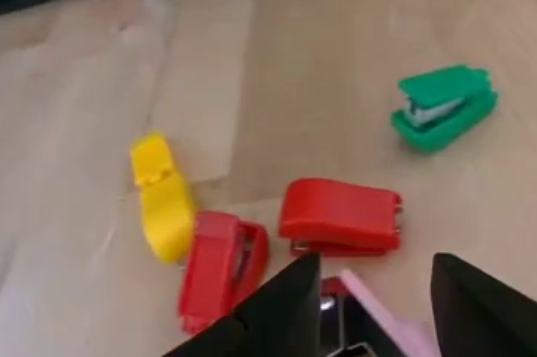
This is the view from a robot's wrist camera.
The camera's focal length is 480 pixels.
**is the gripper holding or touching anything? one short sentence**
A thin pink object shows between the dark fingers, but I can't tell if they're touching it.

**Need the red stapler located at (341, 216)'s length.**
close to 1.5 inches

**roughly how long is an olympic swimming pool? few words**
50 metres long

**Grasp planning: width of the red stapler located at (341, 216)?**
Around 1.0 inches across.

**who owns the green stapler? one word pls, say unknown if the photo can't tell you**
Unknown

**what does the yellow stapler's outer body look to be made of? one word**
Plastic

